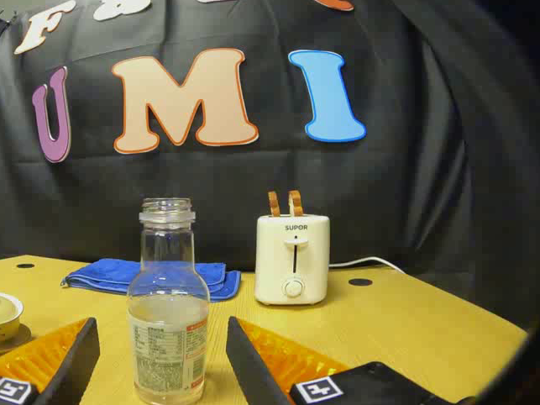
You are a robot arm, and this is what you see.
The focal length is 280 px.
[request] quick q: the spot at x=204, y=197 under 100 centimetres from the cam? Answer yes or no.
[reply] Yes.
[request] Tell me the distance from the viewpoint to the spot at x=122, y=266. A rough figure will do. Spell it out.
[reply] Fifty-seven centimetres.
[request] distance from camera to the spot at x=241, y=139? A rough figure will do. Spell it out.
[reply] Sixty-five centimetres.
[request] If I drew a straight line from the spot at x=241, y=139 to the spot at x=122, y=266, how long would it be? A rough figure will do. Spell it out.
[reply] Forty-seven centimetres.
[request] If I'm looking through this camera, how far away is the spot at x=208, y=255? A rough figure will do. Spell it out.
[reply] Sixty-six centimetres.
